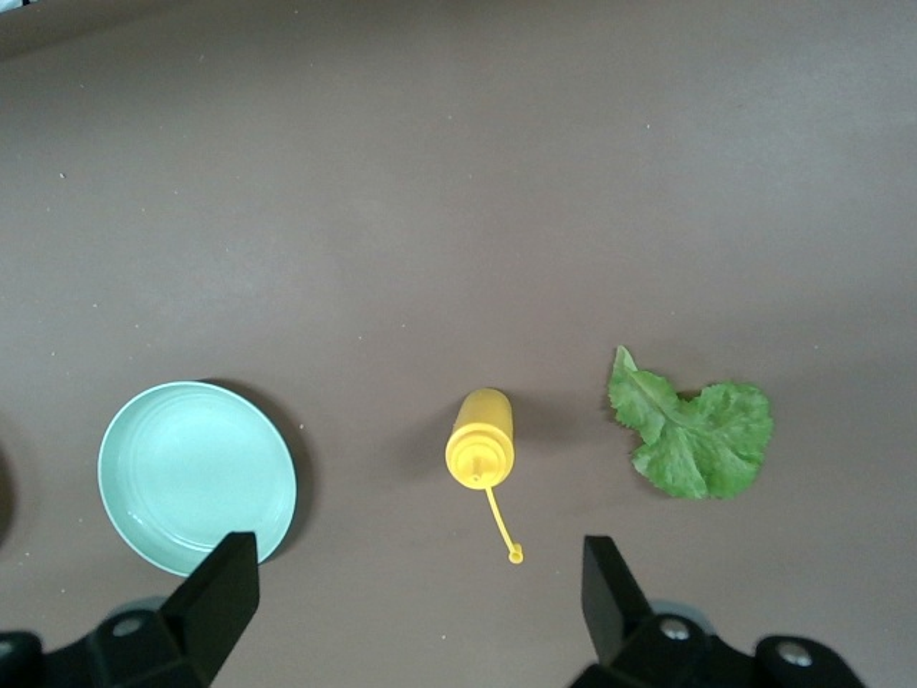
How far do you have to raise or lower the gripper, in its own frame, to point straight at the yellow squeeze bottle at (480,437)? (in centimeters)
In gripper coordinates, the vertical correction needed to align with the yellow squeeze bottle at (480,437) is 2.7 cm down.

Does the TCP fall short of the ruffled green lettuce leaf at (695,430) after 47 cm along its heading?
nope

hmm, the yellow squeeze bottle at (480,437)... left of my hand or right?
right

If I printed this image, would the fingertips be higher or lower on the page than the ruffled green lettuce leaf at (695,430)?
In the image, the fingertips appear lower than the ruffled green lettuce leaf at (695,430).

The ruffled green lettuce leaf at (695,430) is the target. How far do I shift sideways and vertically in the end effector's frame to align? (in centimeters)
Move 22.5 cm to the right and 5.5 cm down.

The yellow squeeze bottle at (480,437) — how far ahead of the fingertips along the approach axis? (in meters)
Approx. 0.210 m.

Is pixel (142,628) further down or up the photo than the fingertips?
In the photo, pixel (142,628) appears further down.

